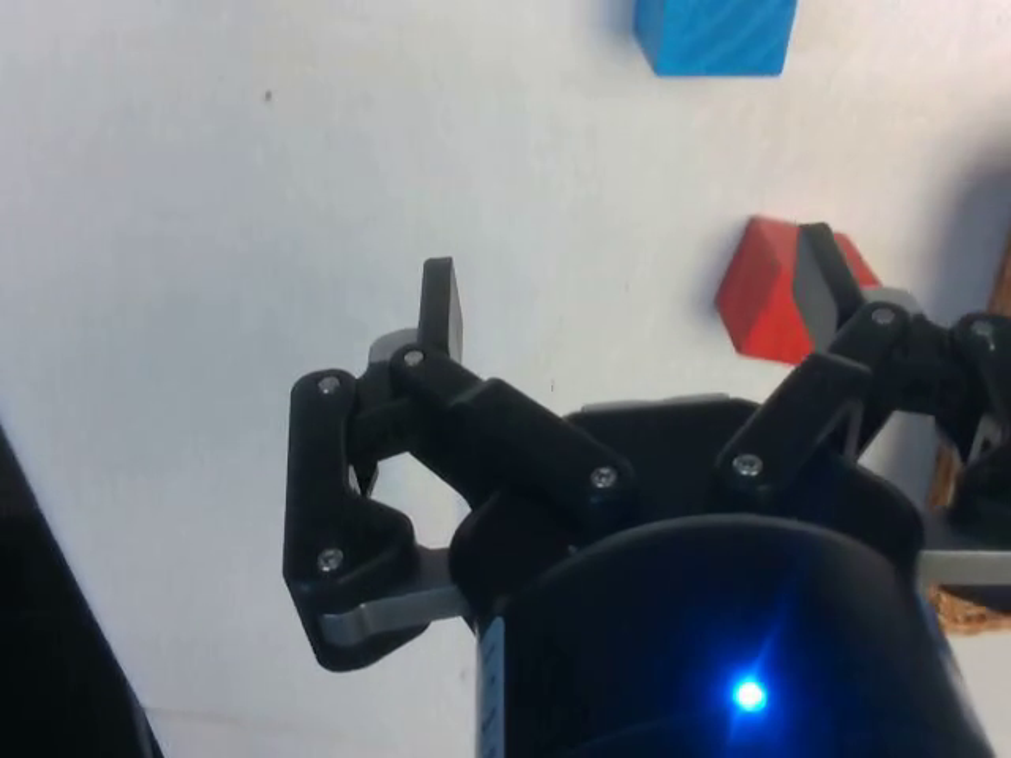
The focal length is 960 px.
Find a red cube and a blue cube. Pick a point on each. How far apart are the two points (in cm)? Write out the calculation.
Red cube: at (777, 294), depth ≈ 42.3 cm
Blue cube: at (714, 35), depth ≈ 35.1 cm
Gap across the image ≈ 9.6 cm
Depth gap = 42.3 − 35.1 = 7.2 cm
Distance = √(gap across the image² + depth gap²) = √(9.6² + 7.2²) = 12.0 cm
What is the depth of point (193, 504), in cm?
54.6
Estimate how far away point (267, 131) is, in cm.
41.6
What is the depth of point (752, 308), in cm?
44.0
